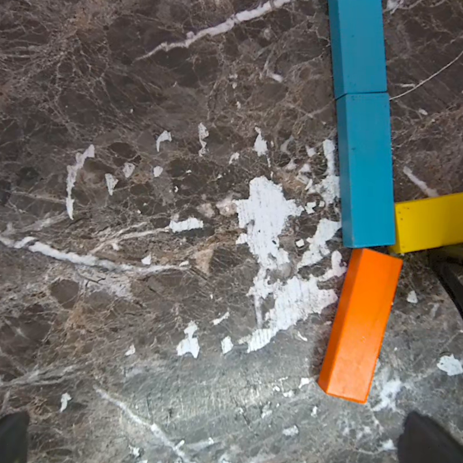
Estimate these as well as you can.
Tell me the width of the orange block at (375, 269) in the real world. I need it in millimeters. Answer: 33 millimeters
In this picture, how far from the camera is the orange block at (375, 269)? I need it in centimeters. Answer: 24.8 centimeters
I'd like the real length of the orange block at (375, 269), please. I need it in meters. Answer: 0.090 meters
